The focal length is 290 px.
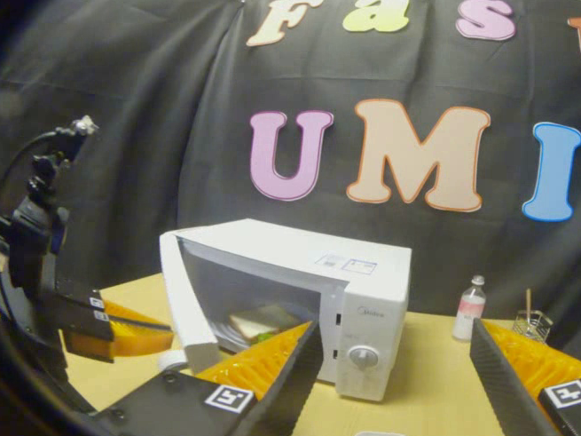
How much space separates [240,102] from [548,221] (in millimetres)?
1089

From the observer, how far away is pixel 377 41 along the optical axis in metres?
0.70

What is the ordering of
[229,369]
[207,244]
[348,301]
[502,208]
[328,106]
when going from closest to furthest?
[229,369], [348,301], [207,244], [502,208], [328,106]

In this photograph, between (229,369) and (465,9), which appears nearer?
(229,369)

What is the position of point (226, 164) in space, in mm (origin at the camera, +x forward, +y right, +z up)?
(990, -238, 206)

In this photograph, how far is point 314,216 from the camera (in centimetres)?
83.6

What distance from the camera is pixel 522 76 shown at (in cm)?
50.2

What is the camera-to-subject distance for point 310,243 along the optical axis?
22.63 inches

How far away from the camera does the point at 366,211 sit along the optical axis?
2.498ft

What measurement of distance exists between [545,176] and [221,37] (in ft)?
4.61

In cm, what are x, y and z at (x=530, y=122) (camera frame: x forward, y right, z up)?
(51.4, 61.5, 30.1)

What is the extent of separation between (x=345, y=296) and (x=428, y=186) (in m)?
0.48

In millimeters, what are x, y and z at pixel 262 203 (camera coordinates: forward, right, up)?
(923, -94, 50)

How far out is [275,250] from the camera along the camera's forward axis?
0.49 m

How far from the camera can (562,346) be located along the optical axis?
50.6cm

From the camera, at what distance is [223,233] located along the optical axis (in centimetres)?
58.2

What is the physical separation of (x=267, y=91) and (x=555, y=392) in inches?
40.55

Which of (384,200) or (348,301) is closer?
(348,301)

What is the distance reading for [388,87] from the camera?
699 mm

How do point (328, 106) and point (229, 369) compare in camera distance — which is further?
point (328, 106)

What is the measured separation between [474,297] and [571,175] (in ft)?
1.58

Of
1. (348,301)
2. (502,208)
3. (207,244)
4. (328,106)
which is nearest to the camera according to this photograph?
(348,301)

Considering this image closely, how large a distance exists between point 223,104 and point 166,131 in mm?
259
